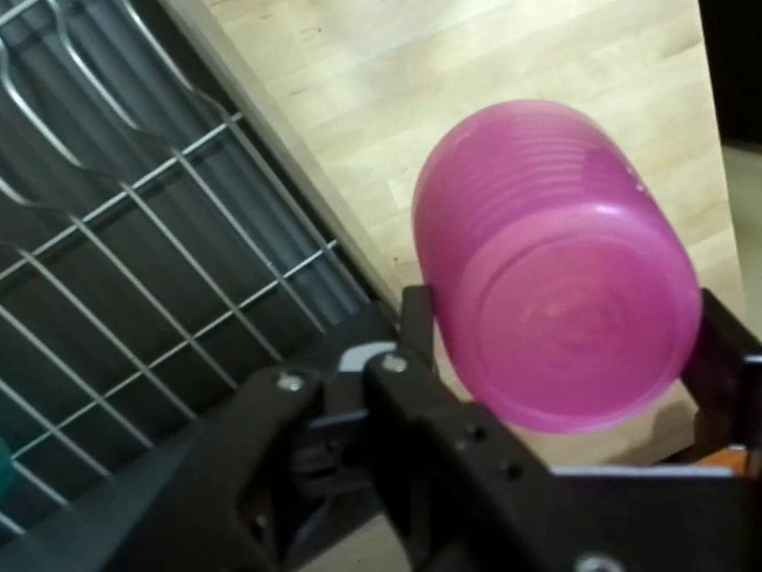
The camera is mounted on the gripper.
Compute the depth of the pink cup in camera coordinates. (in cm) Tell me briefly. 13.9 cm from the camera.
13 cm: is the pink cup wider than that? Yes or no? no
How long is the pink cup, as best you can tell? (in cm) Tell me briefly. About 9.1 cm, I think.
